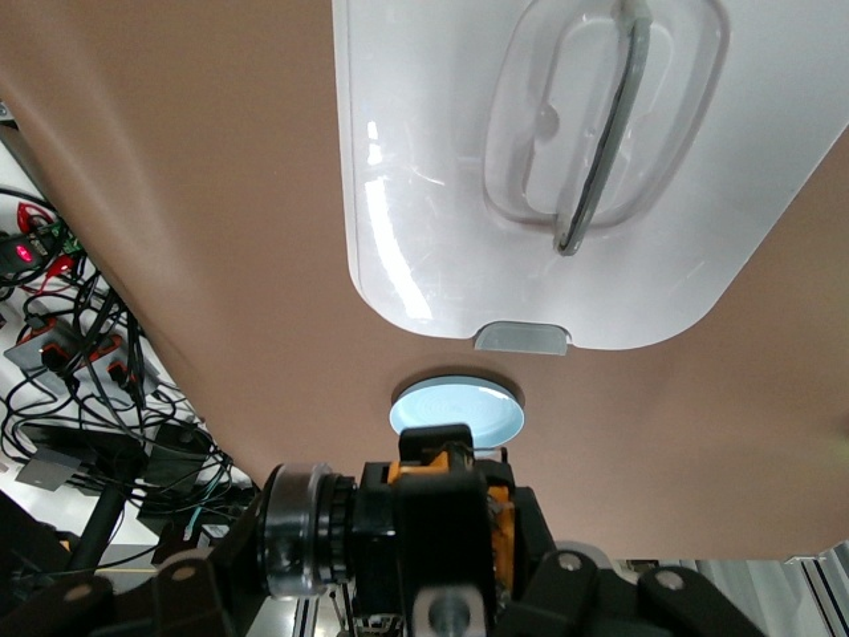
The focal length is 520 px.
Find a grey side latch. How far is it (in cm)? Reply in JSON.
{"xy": [523, 337], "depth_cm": 34.8}
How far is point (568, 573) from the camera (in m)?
0.106
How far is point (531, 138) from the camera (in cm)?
24.6
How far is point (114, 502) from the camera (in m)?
0.870
